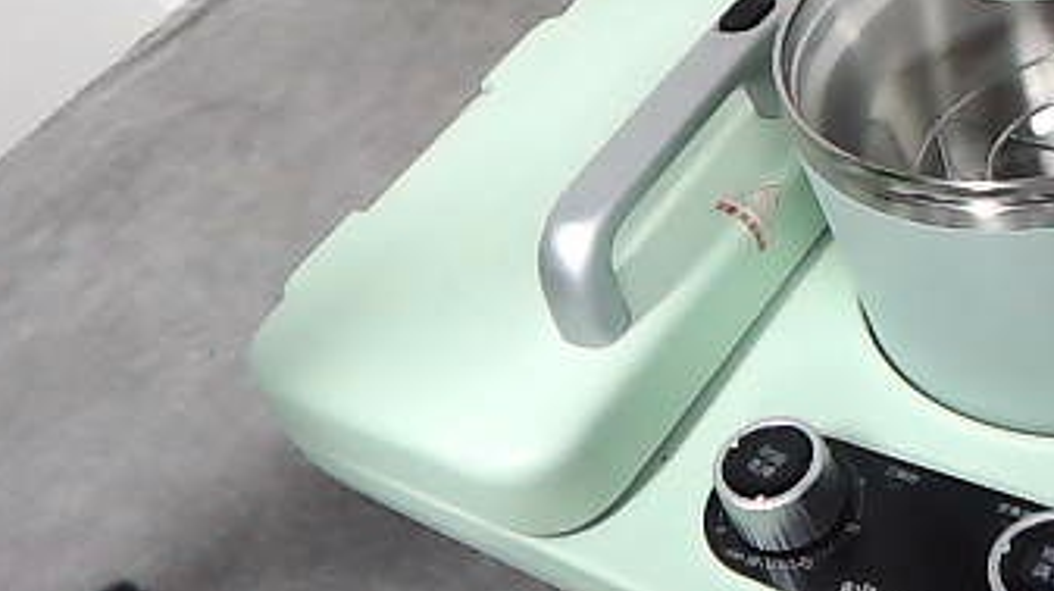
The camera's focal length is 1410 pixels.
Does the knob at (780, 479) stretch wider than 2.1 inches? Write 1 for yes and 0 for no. 0
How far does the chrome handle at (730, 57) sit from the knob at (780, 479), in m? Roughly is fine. I get 0.14 metres.
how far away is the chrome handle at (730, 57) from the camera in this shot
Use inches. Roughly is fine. Approximately 18 inches.
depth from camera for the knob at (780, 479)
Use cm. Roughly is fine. 38 centimetres, roughly.
